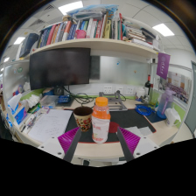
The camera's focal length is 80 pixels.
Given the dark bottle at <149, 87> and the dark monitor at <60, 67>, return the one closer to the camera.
dark monitor
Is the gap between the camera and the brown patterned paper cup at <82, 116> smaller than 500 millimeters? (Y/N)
Y.
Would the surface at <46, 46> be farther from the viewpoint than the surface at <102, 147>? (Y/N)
Y.
